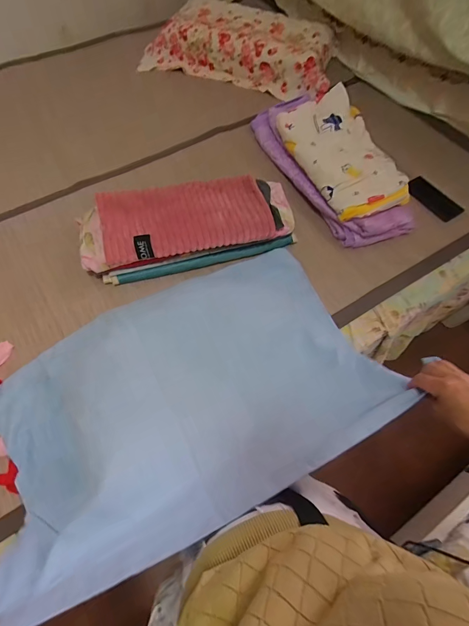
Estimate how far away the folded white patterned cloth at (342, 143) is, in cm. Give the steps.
Edges: (304, 102), (379, 212)
True span ≈ 35.9 cm
Span in the image = sqrt((379 - 304)^2 + (212 - 102)^2) = 133 px
Focal length ≈ 320 px
Depth = focal length * true span / span in the image = 320 * 35.9 / 133 = 86.4 cm
